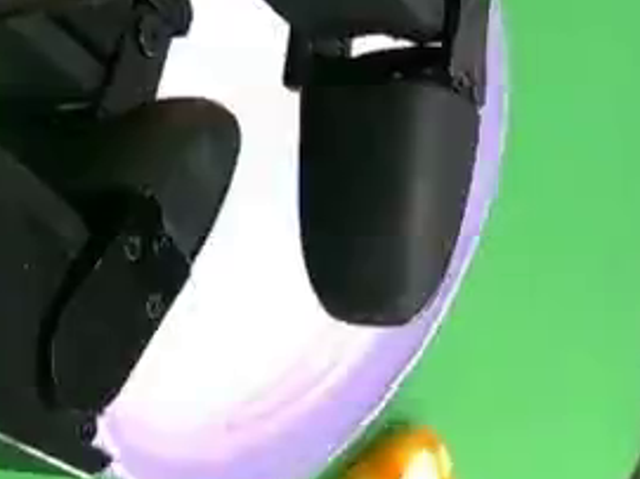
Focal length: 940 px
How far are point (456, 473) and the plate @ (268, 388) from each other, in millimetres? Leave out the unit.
196
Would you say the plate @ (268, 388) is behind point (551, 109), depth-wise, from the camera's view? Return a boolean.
False
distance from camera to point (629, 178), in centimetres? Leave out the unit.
56.3
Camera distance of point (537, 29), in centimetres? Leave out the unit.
41.3
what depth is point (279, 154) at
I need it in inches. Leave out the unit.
11.7
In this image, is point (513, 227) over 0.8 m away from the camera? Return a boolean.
False
